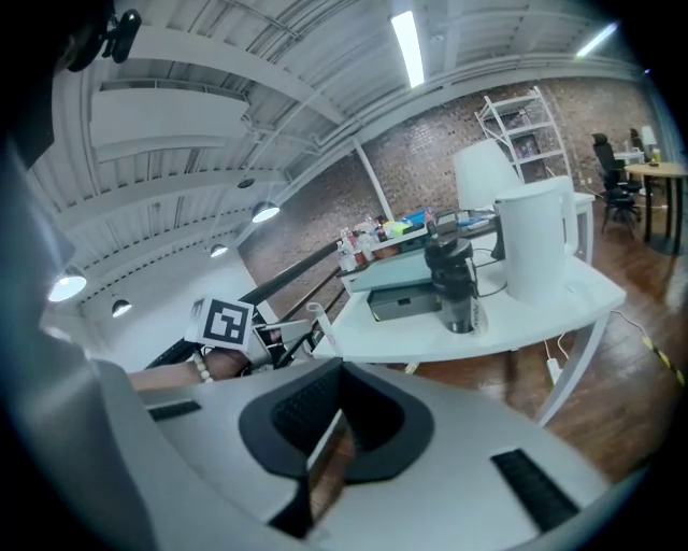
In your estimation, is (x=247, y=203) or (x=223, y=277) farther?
(x=223, y=277)

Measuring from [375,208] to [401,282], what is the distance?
114.46 inches

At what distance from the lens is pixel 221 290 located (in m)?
4.373

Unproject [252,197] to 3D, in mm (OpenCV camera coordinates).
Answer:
(-2324, -1916, 3561)

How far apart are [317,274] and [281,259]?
4.214 feet

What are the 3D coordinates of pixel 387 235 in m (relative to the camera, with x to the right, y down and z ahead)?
(0.285, -0.249, 1.025)

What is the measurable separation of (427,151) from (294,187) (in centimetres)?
287.4

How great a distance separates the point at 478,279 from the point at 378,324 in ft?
1.049

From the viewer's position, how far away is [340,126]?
208.2cm

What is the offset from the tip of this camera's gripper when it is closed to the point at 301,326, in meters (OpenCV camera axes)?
(-0.070, 0.044, 0.174)

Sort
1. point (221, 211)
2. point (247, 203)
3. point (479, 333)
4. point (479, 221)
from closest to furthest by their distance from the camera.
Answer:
1. point (479, 333)
2. point (479, 221)
3. point (221, 211)
4. point (247, 203)

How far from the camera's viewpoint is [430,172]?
2.367 m

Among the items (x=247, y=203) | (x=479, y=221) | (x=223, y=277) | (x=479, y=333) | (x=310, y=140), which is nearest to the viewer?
(x=479, y=333)

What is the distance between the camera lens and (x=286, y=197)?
3.633 m

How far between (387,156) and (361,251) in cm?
253.8

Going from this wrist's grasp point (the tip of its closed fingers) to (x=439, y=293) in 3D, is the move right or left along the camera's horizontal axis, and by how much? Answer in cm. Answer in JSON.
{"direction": "right", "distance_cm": 18.3}

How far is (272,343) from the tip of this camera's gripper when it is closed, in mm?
174

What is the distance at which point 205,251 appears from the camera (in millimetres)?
4080

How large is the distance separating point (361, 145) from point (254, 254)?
4462mm

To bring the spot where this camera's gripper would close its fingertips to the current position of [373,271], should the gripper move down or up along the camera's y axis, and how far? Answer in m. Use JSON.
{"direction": "up", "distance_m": 0.059}

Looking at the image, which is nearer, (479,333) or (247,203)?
(479,333)

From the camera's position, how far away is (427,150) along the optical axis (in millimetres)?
2224

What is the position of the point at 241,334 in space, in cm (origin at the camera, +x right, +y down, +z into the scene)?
(-13.4, 8.0, 18.4)

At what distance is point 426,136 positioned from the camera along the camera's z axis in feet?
6.968

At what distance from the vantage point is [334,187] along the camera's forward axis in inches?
123.36

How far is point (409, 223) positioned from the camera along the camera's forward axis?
1.009 m

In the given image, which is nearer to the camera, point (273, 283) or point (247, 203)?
point (273, 283)
